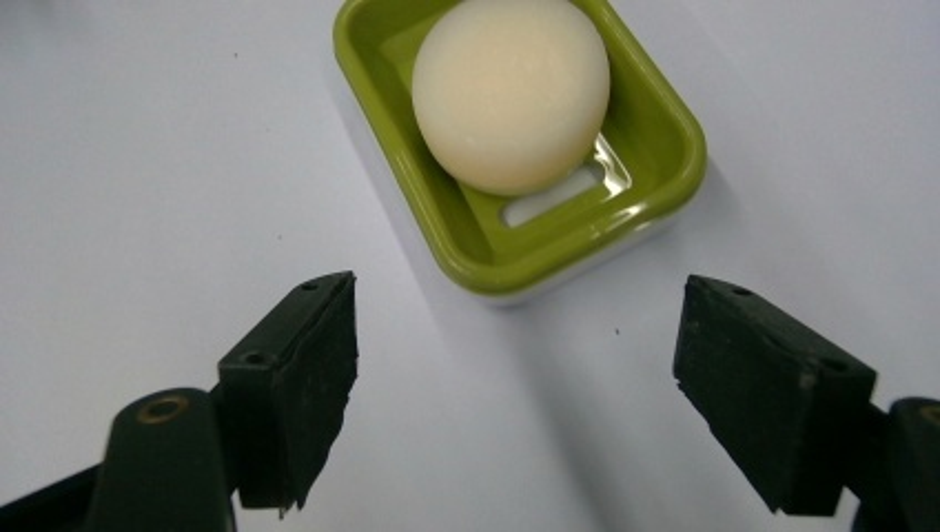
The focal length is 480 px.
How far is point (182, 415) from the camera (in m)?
0.063
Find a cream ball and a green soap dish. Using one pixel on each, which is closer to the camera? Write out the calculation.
Cream ball: at (511, 83), depth ≈ 14.9 cm
Green soap dish: at (506, 242), depth ≈ 17.4 cm
Compare the depths: 14.9 < 17.4
Closer to the camera: cream ball
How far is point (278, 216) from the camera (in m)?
0.201
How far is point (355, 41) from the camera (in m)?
0.179
